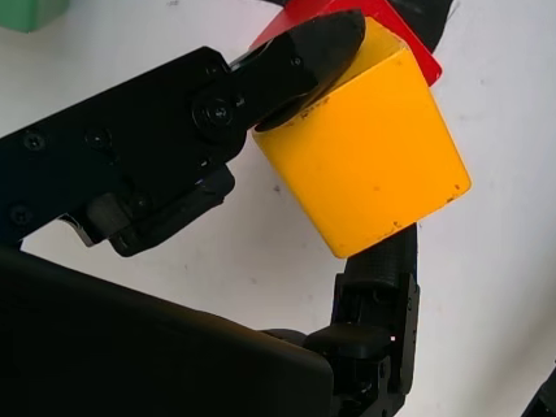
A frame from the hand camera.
Find the depth of point x=7, y=51. No need to be exact.
Answer:
206 mm
which is nearer, point x=4, y=87 or point x=205, y=270
Answer:
point x=4, y=87
is the camera less than 82 mm away from point x=73, y=5
Answer:
no
For this image, determine the depth of point x=443, y=346. No need to be exact.
Answer:
330 mm
Find the real distance, not the image one, between point x=205, y=270 and point x=7, y=51. No need to be exact.
Answer:
135 mm
